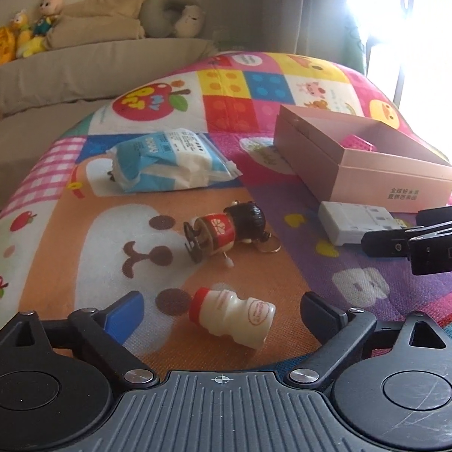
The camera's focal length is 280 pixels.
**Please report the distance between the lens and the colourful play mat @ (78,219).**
approximately 233 mm

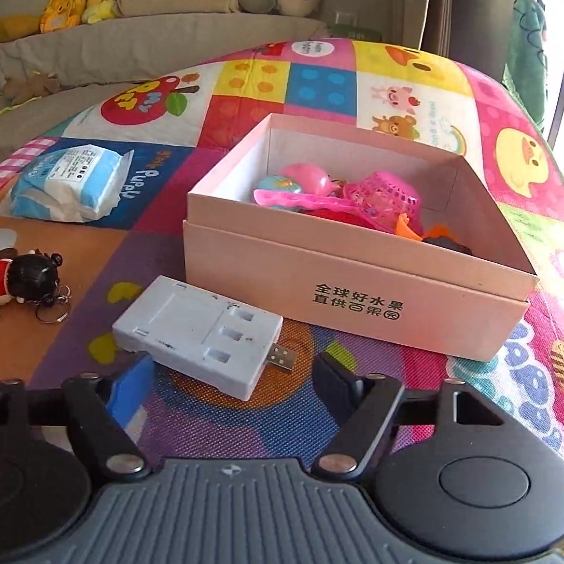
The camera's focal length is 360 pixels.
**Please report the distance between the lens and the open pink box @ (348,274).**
approximately 179 mm

